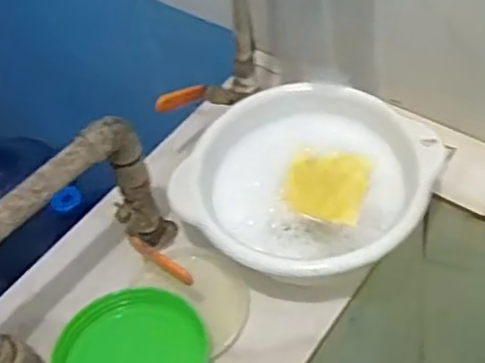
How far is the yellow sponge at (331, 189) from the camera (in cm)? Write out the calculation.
Opposite edges: (281, 188), (369, 188)
Physical size ≈ 7.9 cm
Size in the image = 369 - 281 = 88 px
Focal length ≈ 650 px
Depth = focal length · physical size / size in the image = 650 · 7.9 / 88 = 58.4 cm
